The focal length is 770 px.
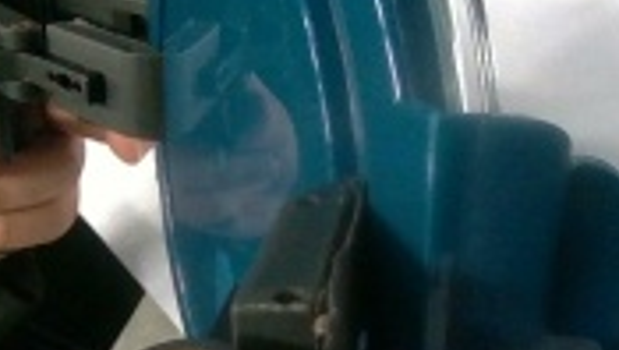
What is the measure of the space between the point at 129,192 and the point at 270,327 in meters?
0.402

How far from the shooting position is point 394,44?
0.292 ft

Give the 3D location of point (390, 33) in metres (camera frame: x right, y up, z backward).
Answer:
(0.010, 0.016, -0.089)

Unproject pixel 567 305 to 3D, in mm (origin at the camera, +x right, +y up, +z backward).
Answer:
(33, -17, -95)

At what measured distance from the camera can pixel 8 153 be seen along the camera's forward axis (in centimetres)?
26.2

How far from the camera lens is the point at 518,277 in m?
0.086

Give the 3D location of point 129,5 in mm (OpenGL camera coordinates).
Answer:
(-56, 54, -259)

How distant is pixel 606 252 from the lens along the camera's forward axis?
9.4 centimetres

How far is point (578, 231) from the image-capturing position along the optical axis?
0.094 meters

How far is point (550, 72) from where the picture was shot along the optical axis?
8.97 inches

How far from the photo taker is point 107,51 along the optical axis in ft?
0.680

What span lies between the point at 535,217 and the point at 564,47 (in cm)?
15.6

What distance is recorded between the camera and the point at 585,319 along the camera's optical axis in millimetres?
96

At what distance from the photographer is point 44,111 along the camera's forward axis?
280mm
